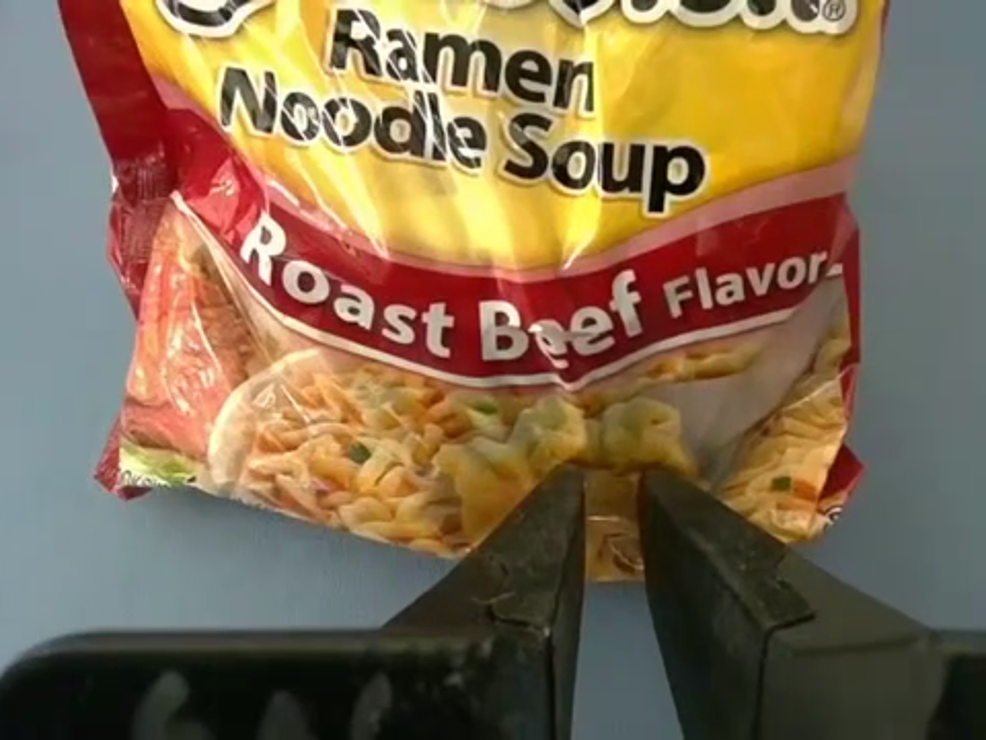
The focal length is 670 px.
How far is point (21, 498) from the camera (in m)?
0.13
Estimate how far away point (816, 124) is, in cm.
8.4
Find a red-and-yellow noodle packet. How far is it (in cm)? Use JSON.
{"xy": [485, 229], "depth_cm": 8.8}
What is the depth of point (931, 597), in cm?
11.0
